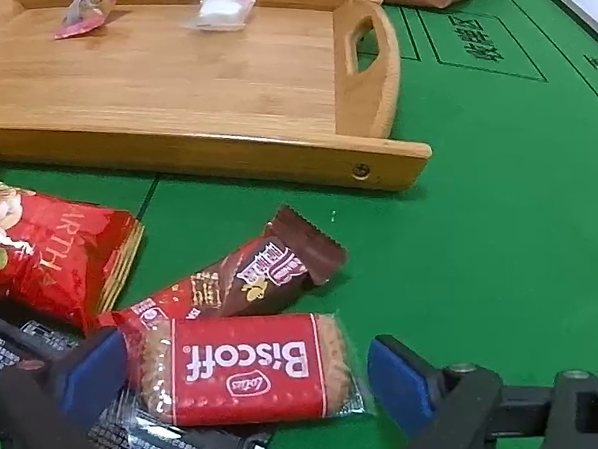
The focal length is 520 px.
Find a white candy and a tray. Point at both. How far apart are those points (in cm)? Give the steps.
White candy: at (222, 14), depth ≈ 36.7 cm
Tray: at (149, 84), depth ≈ 31.2 cm
Offset across the image ≈ 8.0 cm
Depth offset = 36.7 − 31.2 = 5.5 cm
Distance = √(offset across the image² + depth offset²) = √(8.0² + 5.5²) = 9.7 cm
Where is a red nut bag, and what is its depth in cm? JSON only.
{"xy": [37, 252], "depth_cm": 17.1}
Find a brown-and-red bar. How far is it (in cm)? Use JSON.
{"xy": [254, 279], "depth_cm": 18.5}
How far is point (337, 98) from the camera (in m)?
0.30
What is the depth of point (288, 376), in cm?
15.1
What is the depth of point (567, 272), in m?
0.21
